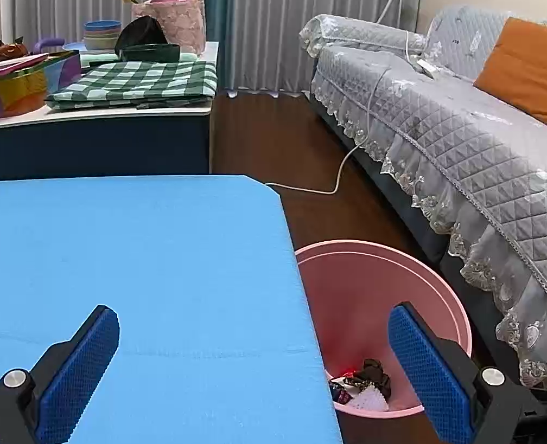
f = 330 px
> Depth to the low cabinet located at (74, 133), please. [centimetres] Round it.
40
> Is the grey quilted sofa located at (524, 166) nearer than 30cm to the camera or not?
No.
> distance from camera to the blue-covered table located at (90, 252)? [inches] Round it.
13
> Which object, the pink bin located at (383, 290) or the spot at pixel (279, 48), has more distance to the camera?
spot at pixel (279, 48)
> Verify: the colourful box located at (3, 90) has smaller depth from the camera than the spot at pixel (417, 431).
Yes.
